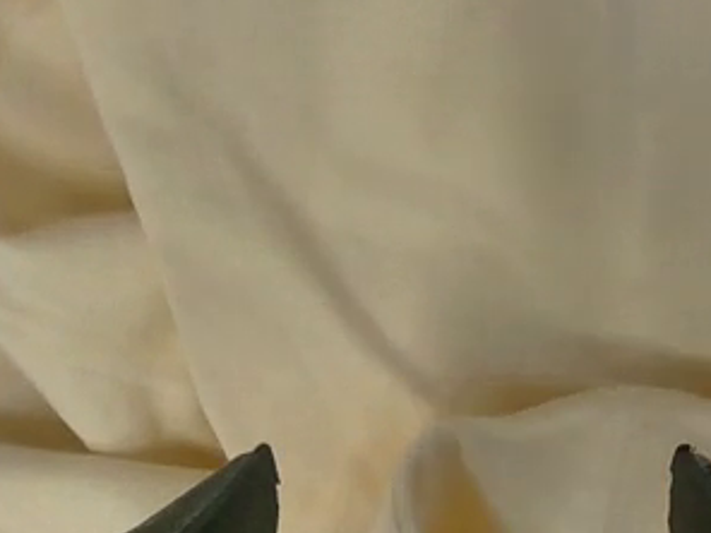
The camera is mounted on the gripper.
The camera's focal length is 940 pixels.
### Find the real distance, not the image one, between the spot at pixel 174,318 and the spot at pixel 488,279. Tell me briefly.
Close to 7 centimeters.

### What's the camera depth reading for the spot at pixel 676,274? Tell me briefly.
Depth: 19 centimeters.

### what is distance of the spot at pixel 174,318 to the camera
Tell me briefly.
The camera is 20 centimeters from the spot at pixel 174,318.

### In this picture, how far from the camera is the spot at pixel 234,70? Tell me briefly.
Roughly 19 centimeters.

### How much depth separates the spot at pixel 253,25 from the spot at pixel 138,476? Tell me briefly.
Close to 5 centimeters.

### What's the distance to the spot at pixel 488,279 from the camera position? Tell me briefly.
It's 19 centimeters away.

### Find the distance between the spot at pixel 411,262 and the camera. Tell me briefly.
Looks like 19 centimeters.

